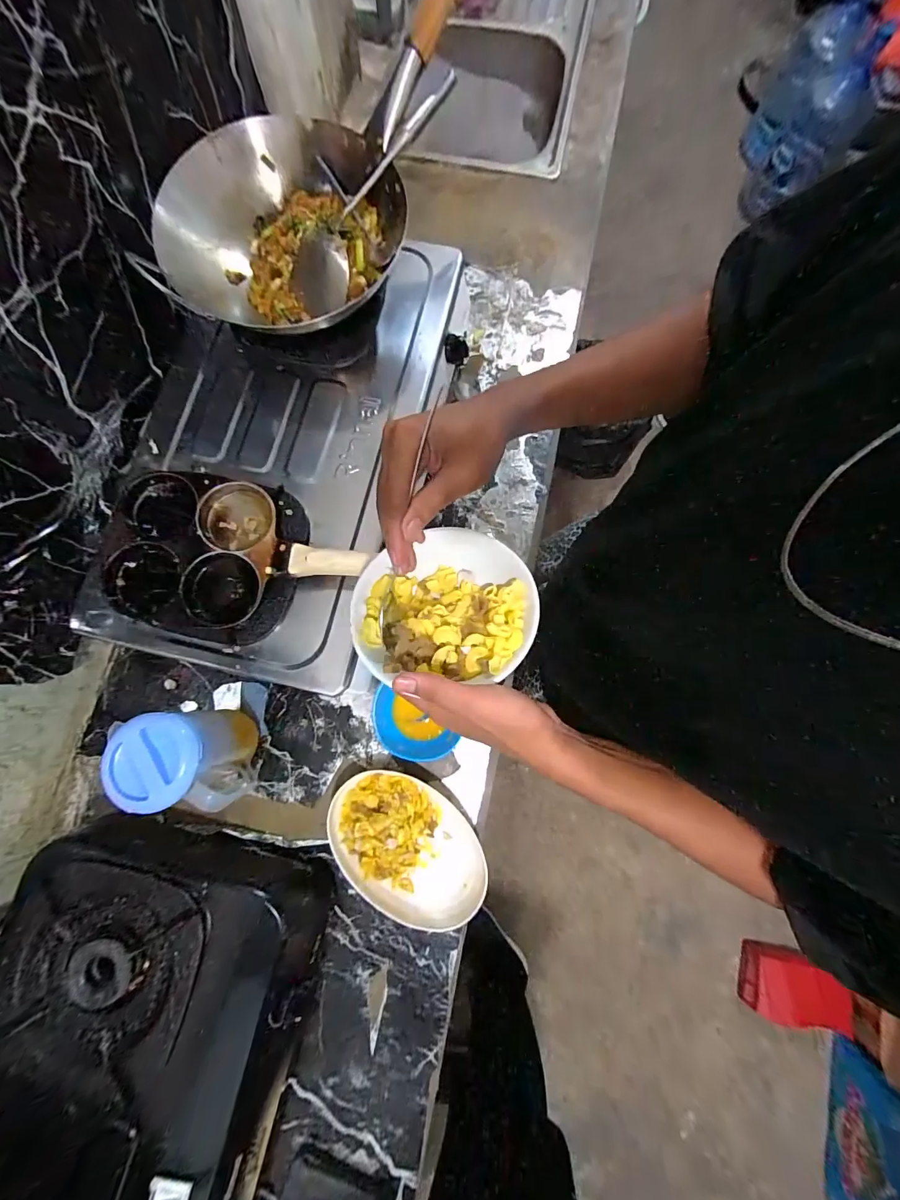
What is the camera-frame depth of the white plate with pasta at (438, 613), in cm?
36.5
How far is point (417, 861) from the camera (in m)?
0.564
